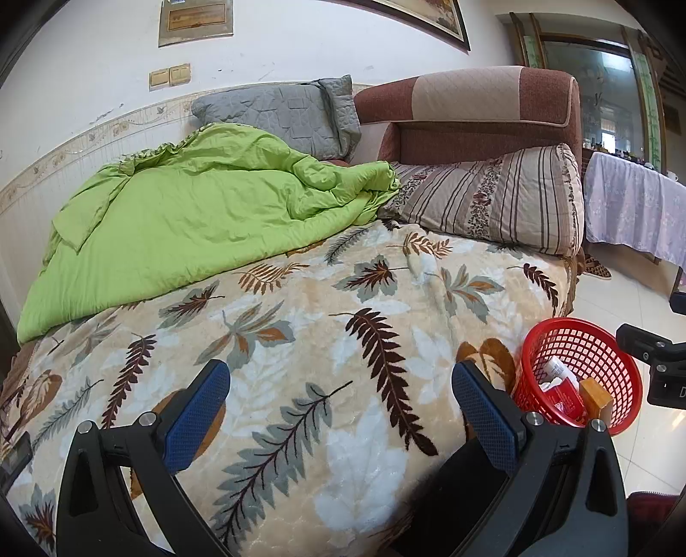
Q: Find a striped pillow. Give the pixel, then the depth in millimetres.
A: (493, 202), 554 mm
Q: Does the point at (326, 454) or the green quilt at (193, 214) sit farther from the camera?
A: The green quilt at (193, 214).
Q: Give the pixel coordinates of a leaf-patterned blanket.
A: (300, 343)
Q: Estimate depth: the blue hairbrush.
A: No blue hairbrush in this image.
